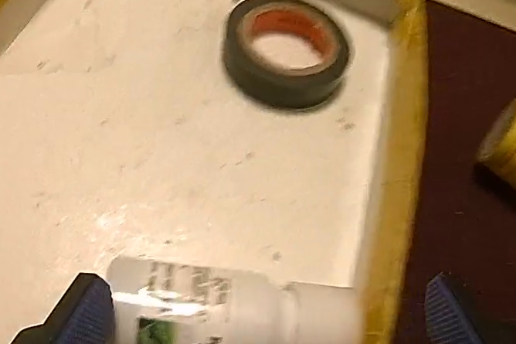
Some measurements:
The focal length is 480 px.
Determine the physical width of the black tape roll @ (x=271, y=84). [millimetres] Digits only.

56

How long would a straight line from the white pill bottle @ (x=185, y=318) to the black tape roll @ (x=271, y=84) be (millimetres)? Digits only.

109

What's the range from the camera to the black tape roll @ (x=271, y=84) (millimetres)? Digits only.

200

